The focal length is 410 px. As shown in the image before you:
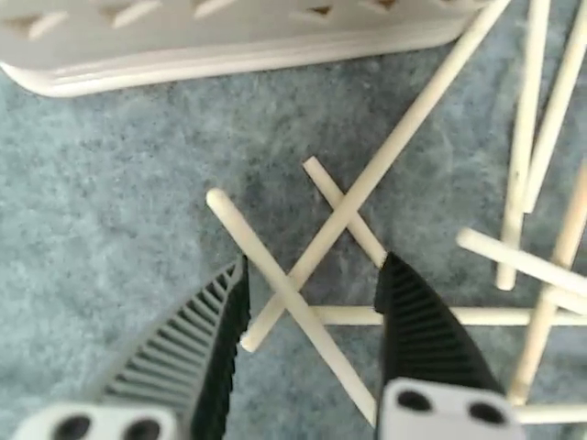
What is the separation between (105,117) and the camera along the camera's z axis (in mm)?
124

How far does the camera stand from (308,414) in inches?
5.40

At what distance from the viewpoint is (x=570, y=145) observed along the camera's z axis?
14.1cm

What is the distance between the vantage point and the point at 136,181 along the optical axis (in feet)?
0.415

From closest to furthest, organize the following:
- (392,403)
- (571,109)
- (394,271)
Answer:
(392,403) < (394,271) < (571,109)

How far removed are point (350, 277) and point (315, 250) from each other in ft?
0.053

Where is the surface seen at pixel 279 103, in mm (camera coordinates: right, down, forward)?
(-4, -37, 128)

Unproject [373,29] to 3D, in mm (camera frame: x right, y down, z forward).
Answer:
(24, -57, 123)

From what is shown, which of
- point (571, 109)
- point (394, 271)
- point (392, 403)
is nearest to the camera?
point (392, 403)

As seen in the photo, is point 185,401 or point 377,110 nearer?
point 185,401

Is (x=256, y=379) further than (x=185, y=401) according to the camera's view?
Yes

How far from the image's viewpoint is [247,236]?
0.401ft

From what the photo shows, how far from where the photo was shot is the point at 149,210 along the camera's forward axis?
0.127 meters

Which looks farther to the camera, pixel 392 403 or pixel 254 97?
pixel 254 97

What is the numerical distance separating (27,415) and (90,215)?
0.217ft

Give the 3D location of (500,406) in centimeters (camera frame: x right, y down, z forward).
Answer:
(3.6, 3.2, 7.2)

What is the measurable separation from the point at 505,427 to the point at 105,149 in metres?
0.121

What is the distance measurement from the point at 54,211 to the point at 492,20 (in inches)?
5.81

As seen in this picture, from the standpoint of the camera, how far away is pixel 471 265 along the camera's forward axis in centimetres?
13.9

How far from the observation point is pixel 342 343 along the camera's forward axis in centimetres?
13.7

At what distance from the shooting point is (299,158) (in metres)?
0.130

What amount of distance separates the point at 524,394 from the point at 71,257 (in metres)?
0.155

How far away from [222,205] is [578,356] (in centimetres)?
13.3
